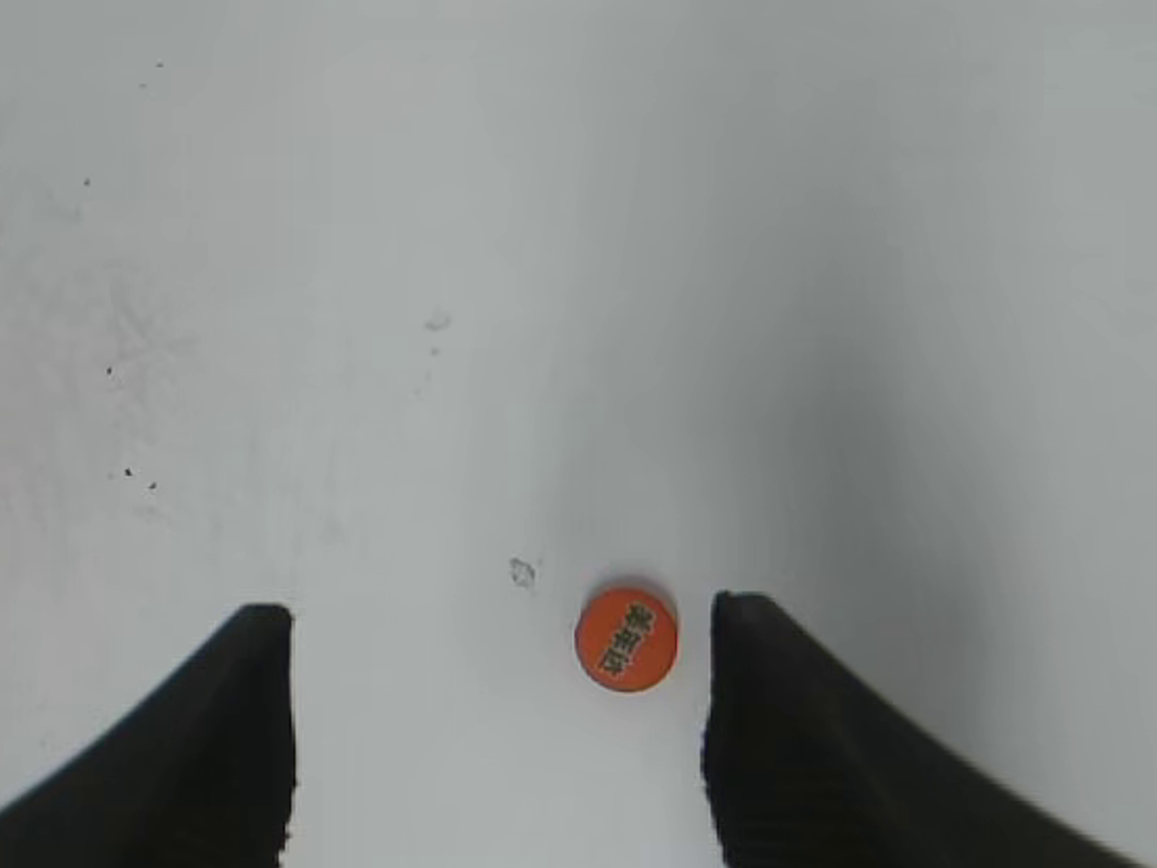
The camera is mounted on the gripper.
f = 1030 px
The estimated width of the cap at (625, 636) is 1.1 in.
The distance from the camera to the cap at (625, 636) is 11.2 in.
